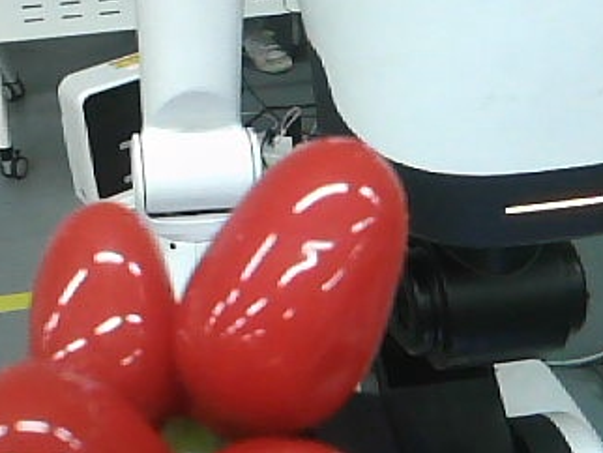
Seen from the camera, pixel 508,189 lies at a depth of 647mm.
As for pixel 545,422 and pixel 274,388, the farther away is pixel 545,422.
For pixel 0,94 versus pixel 15,412, closer to the camera is pixel 15,412.
By my estimate, pixel 266,227 is 97mm from the camera.
The distance of pixel 266,227 from pixel 0,94 is about 2493mm.
From where the picture was taken, pixel 79,433 is about 80mm away.
